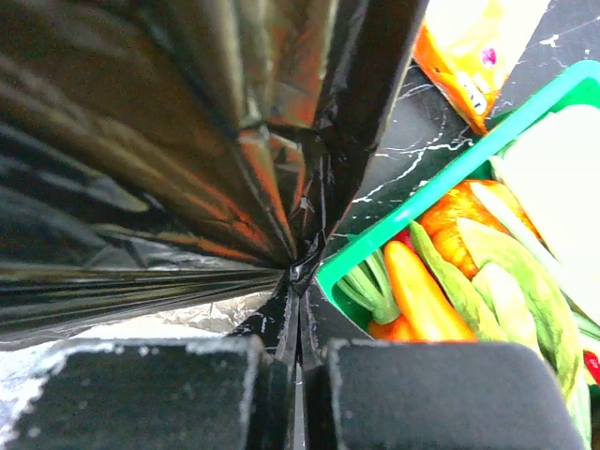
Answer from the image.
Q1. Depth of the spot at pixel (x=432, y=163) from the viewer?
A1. around 28.8 centimetres

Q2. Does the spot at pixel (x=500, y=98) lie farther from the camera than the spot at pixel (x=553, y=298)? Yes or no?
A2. yes

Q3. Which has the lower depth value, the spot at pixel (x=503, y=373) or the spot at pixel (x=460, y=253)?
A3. the spot at pixel (x=503, y=373)

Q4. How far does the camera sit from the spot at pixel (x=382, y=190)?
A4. around 28.3 centimetres

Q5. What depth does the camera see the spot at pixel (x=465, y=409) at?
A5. around 3.0 centimetres

